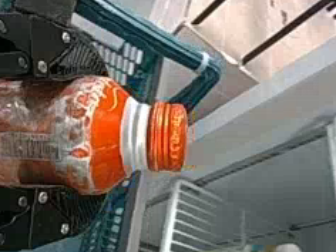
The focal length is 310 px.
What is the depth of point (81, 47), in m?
0.158
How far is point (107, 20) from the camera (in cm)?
28.5
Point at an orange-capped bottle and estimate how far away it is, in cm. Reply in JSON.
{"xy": [101, 131], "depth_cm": 13.5}
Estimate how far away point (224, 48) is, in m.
1.332
